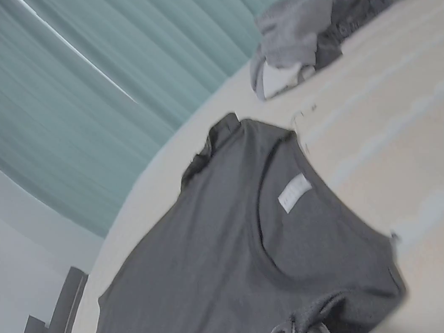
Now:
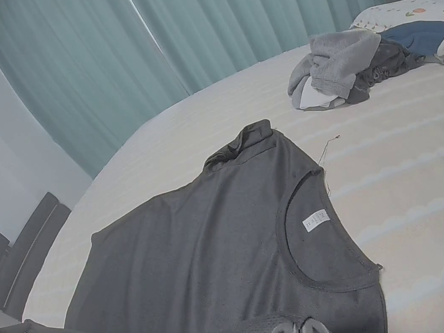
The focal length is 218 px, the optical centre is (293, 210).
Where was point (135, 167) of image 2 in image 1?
[130, 220]
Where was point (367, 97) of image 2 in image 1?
[339, 54]
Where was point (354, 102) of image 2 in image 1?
[326, 64]
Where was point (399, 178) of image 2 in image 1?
[419, 125]
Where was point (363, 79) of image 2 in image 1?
[329, 37]
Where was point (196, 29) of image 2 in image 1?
[159, 67]
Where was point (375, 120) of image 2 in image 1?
[357, 71]
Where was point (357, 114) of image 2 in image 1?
[333, 74]
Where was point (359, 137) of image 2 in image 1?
[342, 97]
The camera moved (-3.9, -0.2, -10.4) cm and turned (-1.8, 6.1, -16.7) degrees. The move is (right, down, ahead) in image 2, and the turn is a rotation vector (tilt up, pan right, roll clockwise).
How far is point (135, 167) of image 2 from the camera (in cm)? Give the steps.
In image 1: (130, 220)
Lens distortion: too large to triangulate
Depth ~ 70.8 cm
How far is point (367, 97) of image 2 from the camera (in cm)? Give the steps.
In image 1: (339, 54)
Lens distortion: too large to triangulate
Depth ~ 41.4 cm
